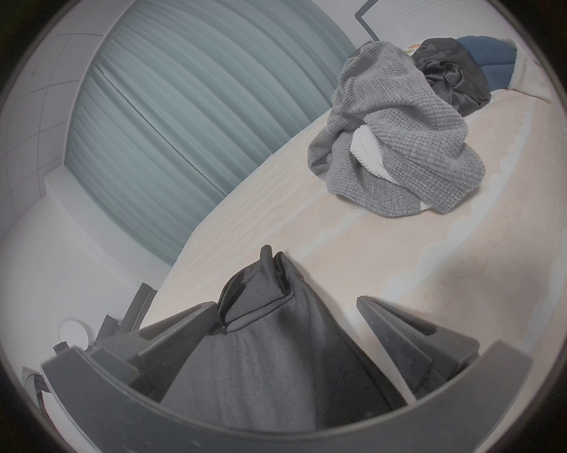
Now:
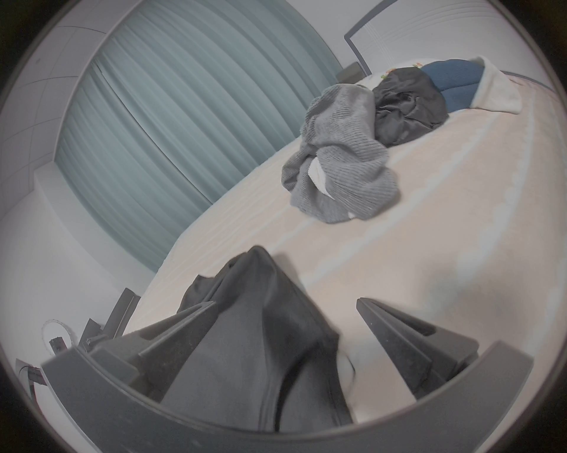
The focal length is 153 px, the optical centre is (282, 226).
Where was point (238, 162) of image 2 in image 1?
[252, 153]
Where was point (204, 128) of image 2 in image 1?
[215, 119]
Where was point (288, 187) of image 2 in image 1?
[317, 170]
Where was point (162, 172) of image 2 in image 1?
[174, 167]
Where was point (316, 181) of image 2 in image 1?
[364, 159]
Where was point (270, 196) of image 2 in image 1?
[294, 184]
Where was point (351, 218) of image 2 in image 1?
[422, 210]
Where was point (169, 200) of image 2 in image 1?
[184, 194]
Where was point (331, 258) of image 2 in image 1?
[405, 272]
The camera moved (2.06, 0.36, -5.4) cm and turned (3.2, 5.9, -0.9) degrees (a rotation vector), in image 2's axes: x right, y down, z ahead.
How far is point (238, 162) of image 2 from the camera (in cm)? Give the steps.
Match in image 1: (252, 153)
Lens distortion: small
Corrected for the turn = (252, 153) rotated by (-3.2, -5.9, 0.9) degrees = (237, 161)
Shift in x = 237 - 238 = -1 px, too small to triangulate
Depth by eye ≈ 124.2 cm
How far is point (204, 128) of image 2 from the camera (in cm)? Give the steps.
Match in image 1: (215, 119)
Lens distortion: too large to triangulate
Depth by eye ≈ 104.8 cm
